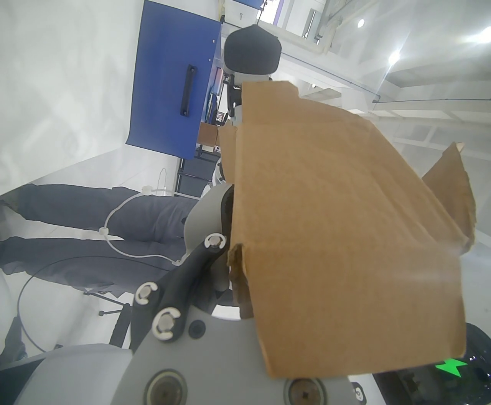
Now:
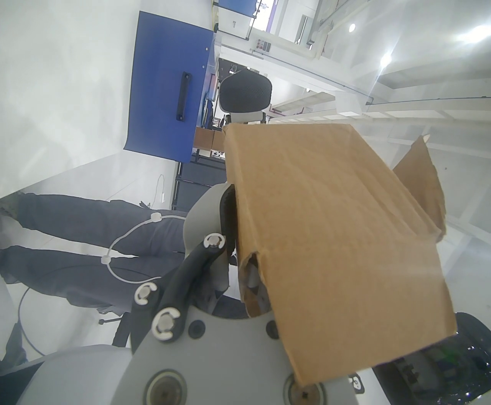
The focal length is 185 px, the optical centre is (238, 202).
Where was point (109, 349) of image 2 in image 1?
[109, 349]
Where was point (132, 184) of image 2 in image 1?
[134, 178]
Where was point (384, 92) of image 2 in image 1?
[391, 90]
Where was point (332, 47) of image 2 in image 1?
[339, 43]
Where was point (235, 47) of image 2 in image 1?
hidden
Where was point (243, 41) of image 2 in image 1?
hidden
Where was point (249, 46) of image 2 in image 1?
hidden
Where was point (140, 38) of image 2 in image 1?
[145, 28]
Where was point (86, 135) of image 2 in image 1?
[87, 129]
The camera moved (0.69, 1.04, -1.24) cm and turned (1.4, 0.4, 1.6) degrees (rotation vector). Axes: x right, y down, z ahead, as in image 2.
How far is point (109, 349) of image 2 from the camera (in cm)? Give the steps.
In image 1: (109, 349)
Lens distortion: too large to triangulate
Depth ≈ 33.5 cm
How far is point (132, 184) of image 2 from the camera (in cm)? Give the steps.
In image 1: (134, 178)
Lens distortion: small
Corrected for the turn = (134, 178) rotated by (-1.4, -0.4, -1.6) degrees = (132, 185)
Parallax in y = 185 − 184 = 1 px, too small to triangulate
Depth ≈ 220.1 cm
